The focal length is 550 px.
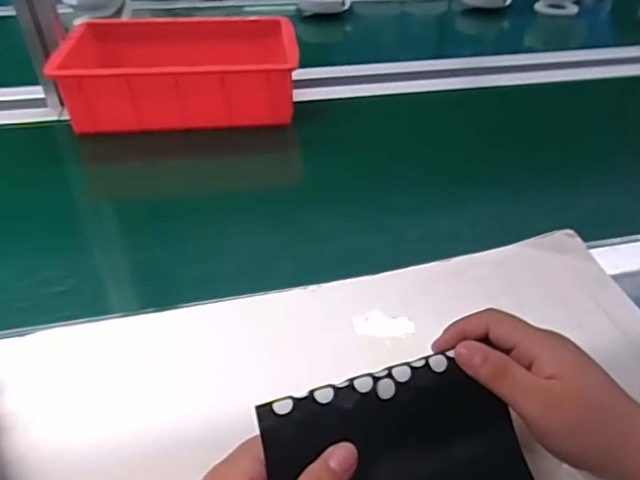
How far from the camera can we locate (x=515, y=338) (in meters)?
0.296

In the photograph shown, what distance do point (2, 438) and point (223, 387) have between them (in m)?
0.138

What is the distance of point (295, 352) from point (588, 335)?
0.234 metres

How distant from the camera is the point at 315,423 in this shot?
282mm

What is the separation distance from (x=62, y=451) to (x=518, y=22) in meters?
1.152

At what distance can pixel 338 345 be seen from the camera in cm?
42.9

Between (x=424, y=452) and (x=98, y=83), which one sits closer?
(x=424, y=452)

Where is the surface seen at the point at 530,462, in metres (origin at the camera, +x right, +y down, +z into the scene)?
(0.118, 0.125, 0.302)

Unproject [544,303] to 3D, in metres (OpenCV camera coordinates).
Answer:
(0.191, 0.054, 0.457)

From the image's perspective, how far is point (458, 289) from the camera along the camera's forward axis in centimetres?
46.5

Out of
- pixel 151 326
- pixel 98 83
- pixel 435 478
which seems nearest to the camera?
pixel 435 478

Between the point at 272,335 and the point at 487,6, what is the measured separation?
0.958 meters

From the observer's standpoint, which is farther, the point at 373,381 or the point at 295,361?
the point at 295,361

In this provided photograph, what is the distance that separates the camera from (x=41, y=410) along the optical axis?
388 millimetres

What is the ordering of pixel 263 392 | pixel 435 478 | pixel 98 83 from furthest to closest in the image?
pixel 98 83
pixel 263 392
pixel 435 478

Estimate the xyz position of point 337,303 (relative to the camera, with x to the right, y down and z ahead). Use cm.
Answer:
(1.5, 5.3, 46.1)

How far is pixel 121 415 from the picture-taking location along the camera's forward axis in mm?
386

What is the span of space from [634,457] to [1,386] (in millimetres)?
399

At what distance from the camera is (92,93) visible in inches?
26.64

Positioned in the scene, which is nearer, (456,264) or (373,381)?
(373,381)

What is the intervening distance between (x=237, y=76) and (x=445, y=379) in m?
0.506

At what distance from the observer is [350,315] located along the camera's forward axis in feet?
1.475

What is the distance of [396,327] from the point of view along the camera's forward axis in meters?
0.436
